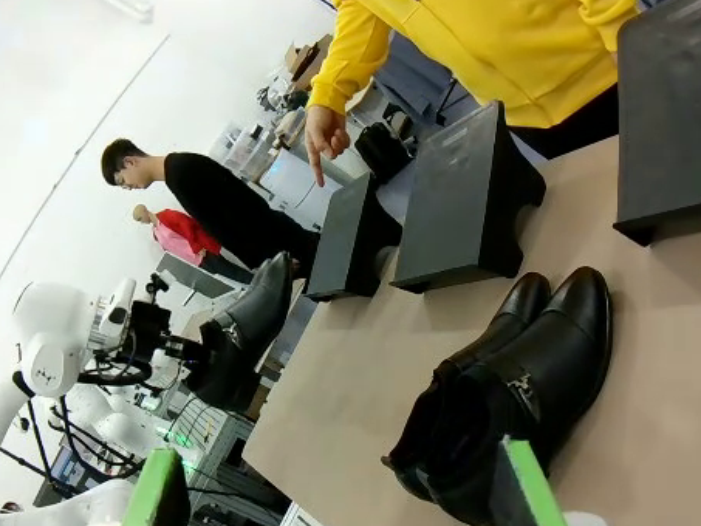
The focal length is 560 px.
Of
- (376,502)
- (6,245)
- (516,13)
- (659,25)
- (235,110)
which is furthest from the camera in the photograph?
(235,110)

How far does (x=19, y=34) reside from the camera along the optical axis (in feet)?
13.640

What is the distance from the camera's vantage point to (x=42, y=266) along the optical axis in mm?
4319

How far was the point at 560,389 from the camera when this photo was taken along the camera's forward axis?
0.457 m

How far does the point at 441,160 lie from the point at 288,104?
4128 millimetres

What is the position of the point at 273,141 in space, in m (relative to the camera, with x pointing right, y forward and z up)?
(-0.674, 4.853, 1.078)

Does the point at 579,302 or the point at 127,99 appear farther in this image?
the point at 127,99

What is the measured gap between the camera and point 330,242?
1177mm

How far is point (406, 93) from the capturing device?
161.08 inches

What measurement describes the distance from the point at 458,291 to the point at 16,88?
4843 mm

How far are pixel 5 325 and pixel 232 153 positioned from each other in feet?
8.319

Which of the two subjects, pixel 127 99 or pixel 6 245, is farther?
pixel 127 99

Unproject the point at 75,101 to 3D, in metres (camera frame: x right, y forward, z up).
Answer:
(-2.437, 4.474, 1.488)

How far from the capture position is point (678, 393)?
1.284ft

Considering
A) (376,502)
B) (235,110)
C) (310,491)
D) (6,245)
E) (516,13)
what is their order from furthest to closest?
(235,110), (6,245), (310,491), (516,13), (376,502)

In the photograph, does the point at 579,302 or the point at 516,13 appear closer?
the point at 579,302

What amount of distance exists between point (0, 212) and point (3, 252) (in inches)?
13.75

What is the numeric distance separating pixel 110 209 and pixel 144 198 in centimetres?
32.7

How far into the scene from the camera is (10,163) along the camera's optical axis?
164.11 inches

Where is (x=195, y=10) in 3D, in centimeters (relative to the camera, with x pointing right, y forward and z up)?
(-137.3, 463.5, 232.6)

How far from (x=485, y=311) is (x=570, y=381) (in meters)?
0.256

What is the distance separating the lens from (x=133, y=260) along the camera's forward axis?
15.516 ft

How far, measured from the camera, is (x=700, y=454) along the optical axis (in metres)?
0.342
